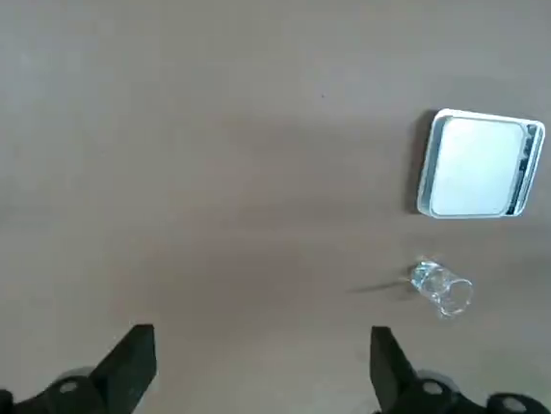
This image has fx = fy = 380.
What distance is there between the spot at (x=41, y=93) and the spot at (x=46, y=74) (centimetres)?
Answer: Approximately 1.9 cm
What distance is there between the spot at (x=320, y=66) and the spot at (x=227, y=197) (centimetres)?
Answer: Approximately 19.6 cm
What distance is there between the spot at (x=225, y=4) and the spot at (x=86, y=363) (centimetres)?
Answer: Approximately 46.7 cm
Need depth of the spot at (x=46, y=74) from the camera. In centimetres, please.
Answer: Approximately 38.5 cm
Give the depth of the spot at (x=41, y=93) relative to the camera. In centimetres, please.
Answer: Approximately 38.9 cm
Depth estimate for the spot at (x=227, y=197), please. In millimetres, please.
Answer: Approximately 469 mm
